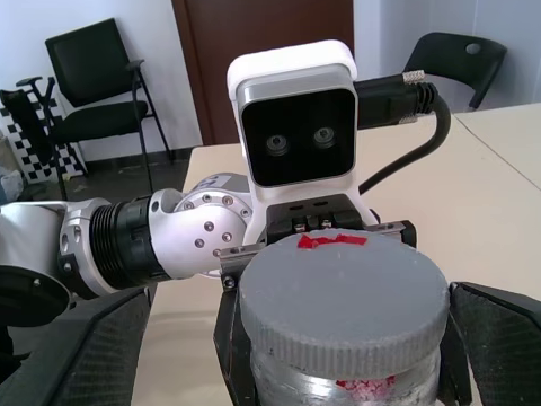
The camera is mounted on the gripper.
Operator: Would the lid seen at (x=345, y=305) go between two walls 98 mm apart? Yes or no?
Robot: Yes.
